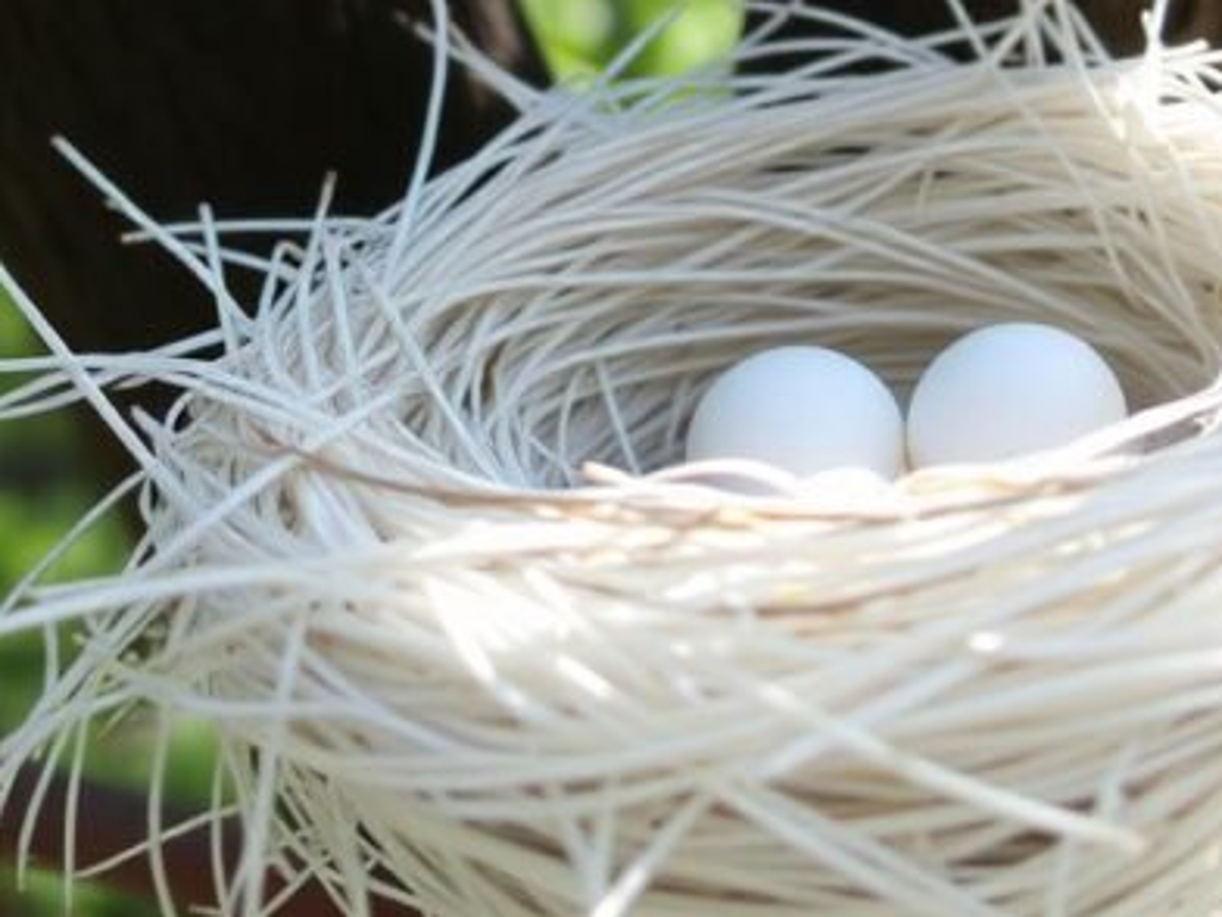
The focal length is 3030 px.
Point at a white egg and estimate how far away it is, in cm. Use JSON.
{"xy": [799, 413], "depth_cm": 32.0}
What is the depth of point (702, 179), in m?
0.321
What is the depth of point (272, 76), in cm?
31.9
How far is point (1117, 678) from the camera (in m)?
0.237
